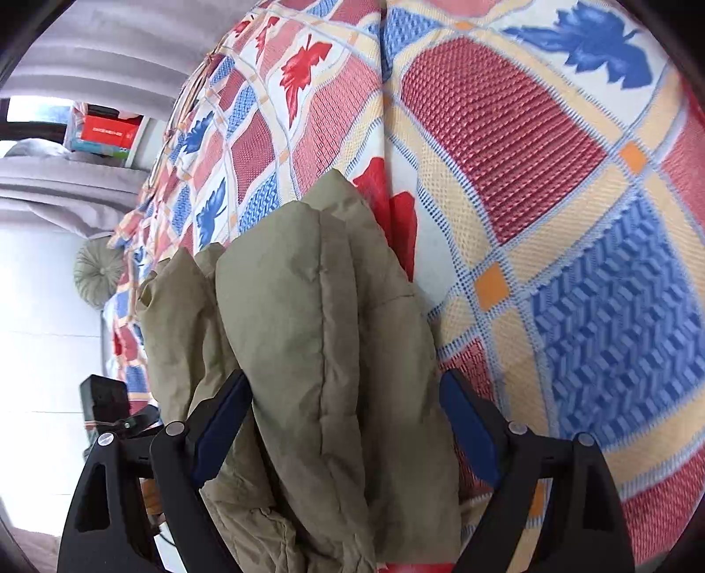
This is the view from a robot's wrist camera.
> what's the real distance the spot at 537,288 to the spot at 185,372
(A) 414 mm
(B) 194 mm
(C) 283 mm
(B)
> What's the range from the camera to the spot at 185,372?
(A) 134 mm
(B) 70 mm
(A)
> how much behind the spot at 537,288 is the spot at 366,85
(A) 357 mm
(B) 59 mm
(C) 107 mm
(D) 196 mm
(B)
